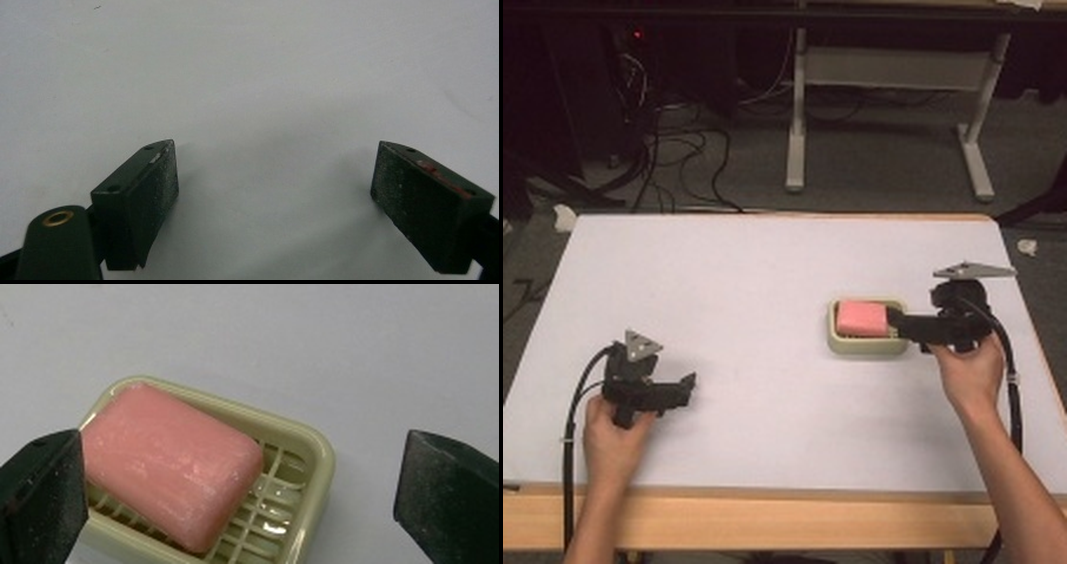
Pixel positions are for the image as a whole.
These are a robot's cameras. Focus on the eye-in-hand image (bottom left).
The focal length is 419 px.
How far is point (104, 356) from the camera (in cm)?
28.0
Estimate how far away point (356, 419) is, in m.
0.233
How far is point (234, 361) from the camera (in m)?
0.266
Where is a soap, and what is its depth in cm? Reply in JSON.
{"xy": [171, 463], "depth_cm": 17.6}
